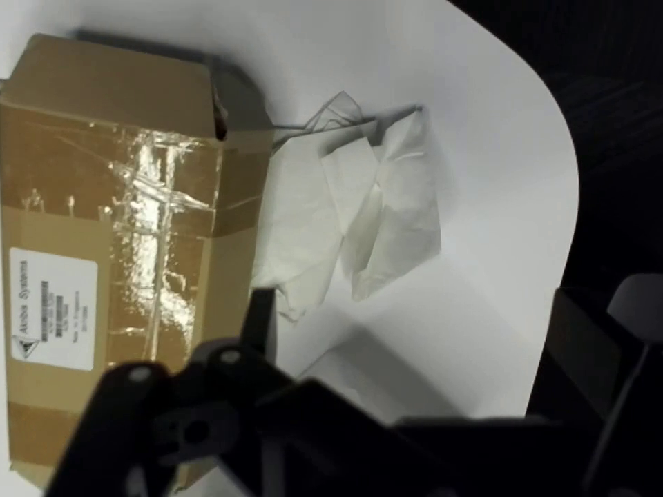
Prompt: Say the depth of the spot at pixel (253,203). No need to be exact. Use a full sentence.
Response: The scene depth at the spot at pixel (253,203) is 31 centimetres.

Prompt: How far into the scene is the spot at pixel (644,350), counting from the camera? No need to be exact. Use a full sentence.
Response: The spot at pixel (644,350) is at a depth of 12 centimetres.

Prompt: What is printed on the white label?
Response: It has the words "Akribis Systems", barcodes, a dark triangular logo and some smaller text.

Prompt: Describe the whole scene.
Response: A brown cardboard box with shiny tape and a white label sits on the left of a white table with a rounded edge. Crumpled white tissue-like material lies beside it, and a pale flat-sided object is partly visible below that. Dark gripper parts cover the bottom of the view, and the area beyond the table is very dark.

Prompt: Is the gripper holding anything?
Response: No, there doesn't appear to be anything held between its dark fingers.

Prompt: Not the pixel distance, the real one: how far is the spot at pixel (253,203) from the cardboard box at (122,242)? No need to be exact. Use a full sentence.
Response: The real-world distance between the spot at pixel (253,203) and the cardboard box at (122,242) is approximately 8 centimetres.

